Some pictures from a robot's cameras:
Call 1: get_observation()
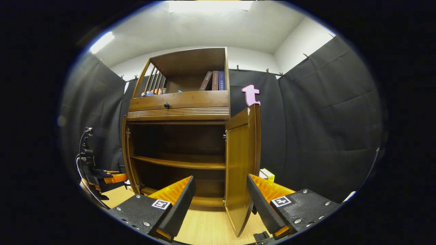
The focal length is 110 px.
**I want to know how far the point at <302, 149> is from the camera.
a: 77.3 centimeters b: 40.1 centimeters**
a: 77.3 centimeters

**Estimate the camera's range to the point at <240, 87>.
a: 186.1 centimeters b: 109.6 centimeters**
b: 109.6 centimeters

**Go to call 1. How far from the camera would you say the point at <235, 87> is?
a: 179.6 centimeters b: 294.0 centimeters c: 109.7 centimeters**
c: 109.7 centimeters

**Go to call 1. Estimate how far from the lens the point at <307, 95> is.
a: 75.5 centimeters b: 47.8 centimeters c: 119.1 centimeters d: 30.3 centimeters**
a: 75.5 centimeters

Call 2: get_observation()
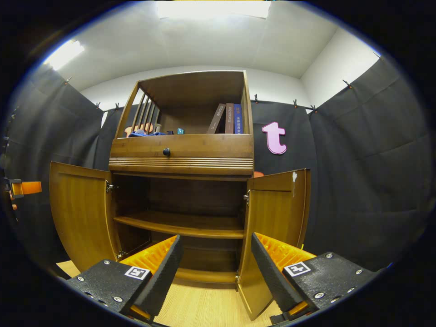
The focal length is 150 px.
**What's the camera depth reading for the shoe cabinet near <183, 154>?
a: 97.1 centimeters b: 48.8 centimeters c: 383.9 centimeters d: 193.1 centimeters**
b: 48.8 centimeters

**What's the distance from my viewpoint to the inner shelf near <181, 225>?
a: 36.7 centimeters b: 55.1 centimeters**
b: 55.1 centimeters

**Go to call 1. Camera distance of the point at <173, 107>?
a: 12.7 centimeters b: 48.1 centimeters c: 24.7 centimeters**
b: 48.1 centimeters

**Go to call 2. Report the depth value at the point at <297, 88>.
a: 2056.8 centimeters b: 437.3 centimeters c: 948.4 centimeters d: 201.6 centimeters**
d: 201.6 centimeters

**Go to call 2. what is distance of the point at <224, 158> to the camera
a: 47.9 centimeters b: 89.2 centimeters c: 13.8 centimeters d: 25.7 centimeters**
a: 47.9 centimeters

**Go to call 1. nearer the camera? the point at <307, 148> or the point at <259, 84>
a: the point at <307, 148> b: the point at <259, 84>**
a: the point at <307, 148>

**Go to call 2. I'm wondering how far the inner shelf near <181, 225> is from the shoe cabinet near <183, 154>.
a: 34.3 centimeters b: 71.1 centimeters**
a: 34.3 centimeters

